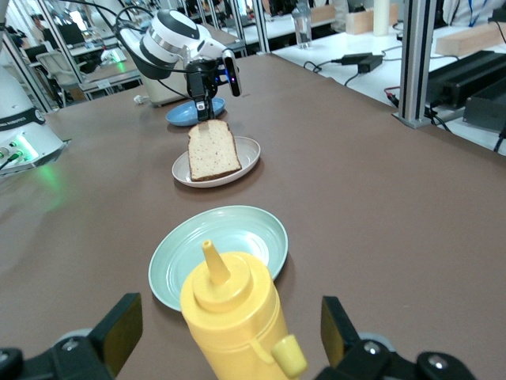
From the fingertips, how would one move along the gripper's axes to arrive at the bottle at <231, 305>? (Unit: cm)
left: 0.2 cm, down: 0.5 cm, forward: 0.7 cm
my fingertips and the plate at <243, 229>: how far apart?
[a] 141.3 cm [b] 66.5 cm [c] 300.4 cm [d] 31.3 cm
d
